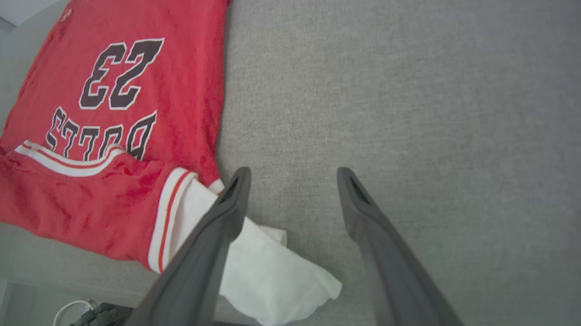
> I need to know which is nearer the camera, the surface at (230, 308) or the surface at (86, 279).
The surface at (230, 308) is closer to the camera.
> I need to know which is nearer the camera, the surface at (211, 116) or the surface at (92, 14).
The surface at (211, 116) is closer to the camera.
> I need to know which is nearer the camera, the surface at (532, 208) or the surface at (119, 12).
The surface at (532, 208) is closer to the camera.
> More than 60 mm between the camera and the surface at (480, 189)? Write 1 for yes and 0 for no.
1
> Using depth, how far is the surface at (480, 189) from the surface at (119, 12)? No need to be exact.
It comes to 414 mm.
